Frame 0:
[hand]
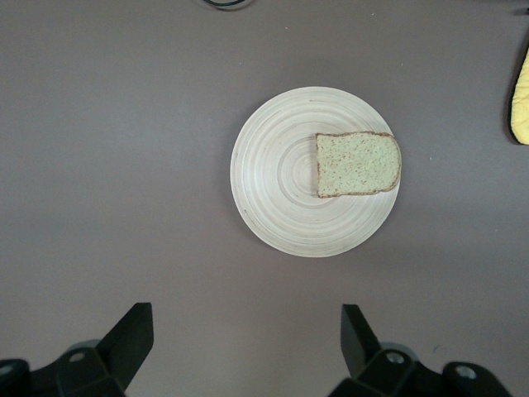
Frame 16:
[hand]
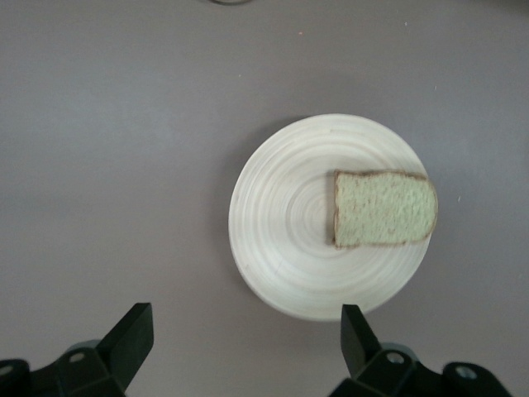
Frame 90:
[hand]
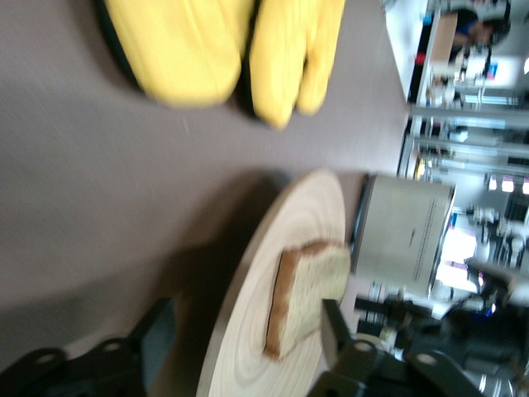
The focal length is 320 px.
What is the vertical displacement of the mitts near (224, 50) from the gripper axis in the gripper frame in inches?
Up 5.6 in.

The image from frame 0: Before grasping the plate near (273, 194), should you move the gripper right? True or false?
True.

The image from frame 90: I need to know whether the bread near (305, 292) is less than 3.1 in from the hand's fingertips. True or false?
False.

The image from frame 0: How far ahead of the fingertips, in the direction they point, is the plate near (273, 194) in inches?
Approx. 17.4 in.

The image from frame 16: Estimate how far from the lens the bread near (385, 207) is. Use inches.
Approx. 18.2 in.

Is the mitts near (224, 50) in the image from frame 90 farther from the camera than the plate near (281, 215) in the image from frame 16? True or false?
False.

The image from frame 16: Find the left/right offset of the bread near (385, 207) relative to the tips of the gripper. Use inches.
Right 7.1 in.

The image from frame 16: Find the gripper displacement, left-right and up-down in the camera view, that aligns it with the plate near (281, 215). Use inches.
Right 1.2 in; up 0.6 in.

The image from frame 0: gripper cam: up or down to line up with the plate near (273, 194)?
Up.

